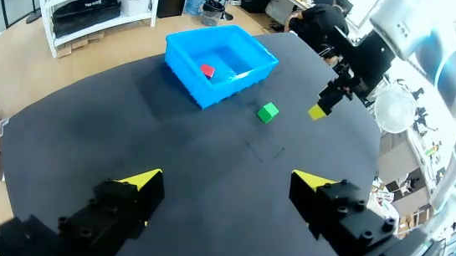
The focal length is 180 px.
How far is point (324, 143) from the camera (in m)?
0.408
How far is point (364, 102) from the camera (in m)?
1.326
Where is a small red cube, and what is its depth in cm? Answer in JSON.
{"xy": [210, 69], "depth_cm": 36.6}
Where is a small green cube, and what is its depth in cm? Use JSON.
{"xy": [269, 110], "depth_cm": 36.4}
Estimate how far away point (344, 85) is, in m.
0.224
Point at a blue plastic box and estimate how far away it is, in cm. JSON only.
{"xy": [241, 60], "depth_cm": 47.9}
